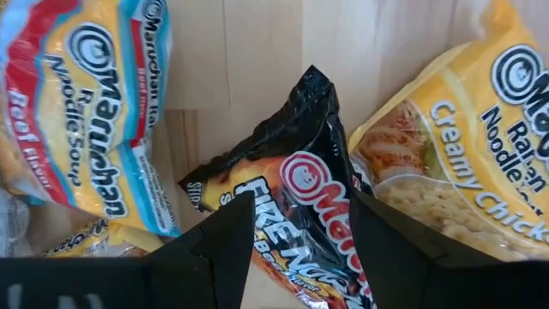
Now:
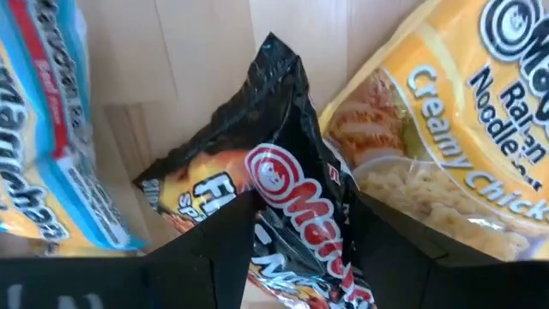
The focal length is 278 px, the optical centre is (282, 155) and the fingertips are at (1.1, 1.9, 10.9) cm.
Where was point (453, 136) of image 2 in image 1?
[466, 160]
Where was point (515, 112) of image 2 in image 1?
[520, 146]
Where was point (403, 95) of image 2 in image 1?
[426, 123]
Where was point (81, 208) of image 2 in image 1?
[143, 191]
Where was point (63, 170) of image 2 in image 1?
[136, 156]
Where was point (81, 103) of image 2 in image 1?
[158, 104]
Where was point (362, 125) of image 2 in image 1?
[389, 146]
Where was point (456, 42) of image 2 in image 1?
[472, 84]
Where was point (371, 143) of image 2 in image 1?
[396, 161]
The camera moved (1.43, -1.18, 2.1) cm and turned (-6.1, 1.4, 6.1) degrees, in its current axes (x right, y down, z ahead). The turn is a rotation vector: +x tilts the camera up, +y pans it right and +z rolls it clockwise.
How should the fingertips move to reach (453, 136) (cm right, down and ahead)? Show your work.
Match in image 1: (466, 160)
Lens distortion: small
Without the rotation = (466, 160) rotated by (6.1, -1.4, -6.1) degrees = (456, 111)
Disparity in y = 111 - 136 = -25 px
Pixels from centre = 111 - 155 = -44 px
Depth = (focal length * move down - pixels from centre * move ahead) / disparity = (278 * (-1.18) - (-44) * 2.1) / (-25) = (-328.04 - (-92.4)) / (-25) = -235.64 / (-25) = 9.4 cm
Right of the camera = (x - centre x) * depth / focal length = (453 - 282) * 9.4 / 278 = 5.8 cm
Down from the camera = (y - centre y) * depth / focal length = (136 - 155) * 9.4 / 278 = -0.6 cm
Offset = (right, down, depth) - fingertips = (5.8, -0.6, 9.4) - (1.1, 1.9, 10.9) = (4.7, -2.5, -1.5) cm
Would the fingertips close on that exact spot? no
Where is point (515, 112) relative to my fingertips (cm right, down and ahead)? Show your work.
Match in image 1: (520, 146)
Lens distortion: small
Without the rotation = (520, 146) rotated by (6.1, -1.4, -6.1) degrees = (508, 92)
Disparity in y = 92 - 112 = -20 px
Pixels from centre = 92 - 155 = -63 px
Depth = (focal length * move down - pixels from centre * move ahead) / disparity = (278 * (-1.18) - (-63) * 2.1) / (-20) = (-328.04 - (-132.3)) / (-20) = -195.74 / (-20) = 9.8 cm
Right of the camera: about 8.4 cm
Down from the camera: about -1.5 cm
Offset = (right, down, depth) - fingertips = (8.4, -1.5, 9.8) - (1.1, 1.9, 10.9) = (7.3, -3.4, -1.1) cm
Would the fingertips close on that exact spot? no
